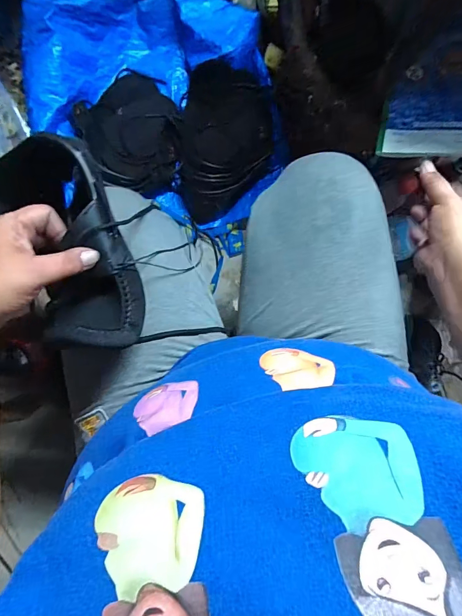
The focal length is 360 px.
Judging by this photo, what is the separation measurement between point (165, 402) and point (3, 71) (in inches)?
33.58

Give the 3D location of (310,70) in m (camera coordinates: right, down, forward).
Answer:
(0.118, -0.350, 0.529)

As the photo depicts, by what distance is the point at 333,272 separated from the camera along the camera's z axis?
0.385 meters

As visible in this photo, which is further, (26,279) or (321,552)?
(26,279)

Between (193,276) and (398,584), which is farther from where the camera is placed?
(193,276)

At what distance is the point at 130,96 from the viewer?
30.29 inches

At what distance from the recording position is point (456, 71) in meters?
0.472

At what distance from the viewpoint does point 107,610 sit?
5.55 inches

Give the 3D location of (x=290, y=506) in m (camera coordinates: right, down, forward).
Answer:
(0.026, 0.087, 0.157)

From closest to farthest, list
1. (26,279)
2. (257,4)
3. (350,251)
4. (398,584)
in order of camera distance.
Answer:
(398,584) < (26,279) < (350,251) < (257,4)

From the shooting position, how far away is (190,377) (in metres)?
0.275

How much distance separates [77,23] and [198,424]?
0.805 metres

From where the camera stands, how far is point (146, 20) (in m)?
0.739

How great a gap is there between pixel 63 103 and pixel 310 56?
47.3cm

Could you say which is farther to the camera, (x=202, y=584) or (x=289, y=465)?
(x=289, y=465)

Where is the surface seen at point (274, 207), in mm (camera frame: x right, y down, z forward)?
(50, -116, 414)

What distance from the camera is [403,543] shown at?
0.456 ft

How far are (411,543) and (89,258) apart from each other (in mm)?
295

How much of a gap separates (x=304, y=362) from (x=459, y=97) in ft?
1.451

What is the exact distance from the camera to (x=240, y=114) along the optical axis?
0.751 meters

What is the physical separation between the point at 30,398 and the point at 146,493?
0.499 meters

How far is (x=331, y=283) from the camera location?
0.384m

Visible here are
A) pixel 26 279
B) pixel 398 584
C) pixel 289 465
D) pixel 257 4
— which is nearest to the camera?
pixel 398 584
